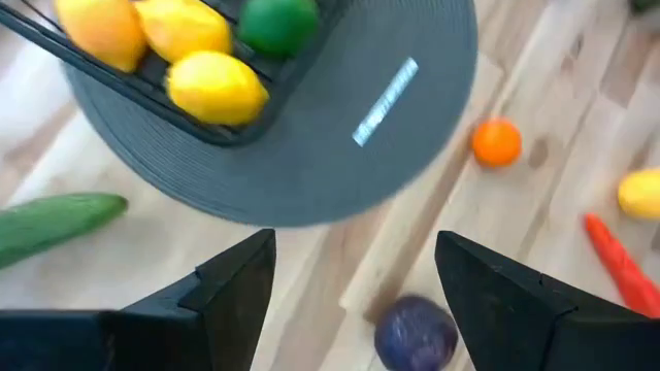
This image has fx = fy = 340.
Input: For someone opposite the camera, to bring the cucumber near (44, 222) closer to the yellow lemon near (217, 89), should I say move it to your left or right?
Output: Left.
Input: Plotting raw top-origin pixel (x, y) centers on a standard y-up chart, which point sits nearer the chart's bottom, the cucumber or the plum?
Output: The cucumber.
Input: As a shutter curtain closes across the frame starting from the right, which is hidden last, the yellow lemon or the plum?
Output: The yellow lemon.
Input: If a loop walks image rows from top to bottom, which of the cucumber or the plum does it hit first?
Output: The cucumber.
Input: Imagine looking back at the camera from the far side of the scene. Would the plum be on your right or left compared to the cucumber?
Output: Left.
